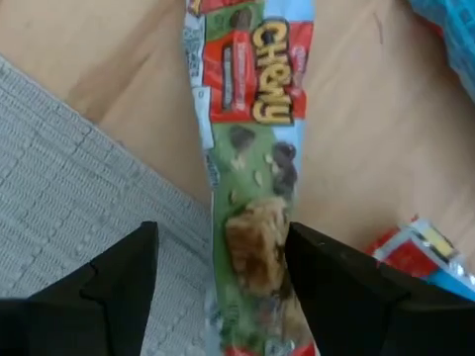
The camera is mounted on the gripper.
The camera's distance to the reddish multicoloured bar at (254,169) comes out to ninety-six millimetres.
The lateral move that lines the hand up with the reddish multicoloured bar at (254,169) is eight millimetres right.
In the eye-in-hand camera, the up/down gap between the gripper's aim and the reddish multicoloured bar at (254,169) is twenty-five millimetres up.
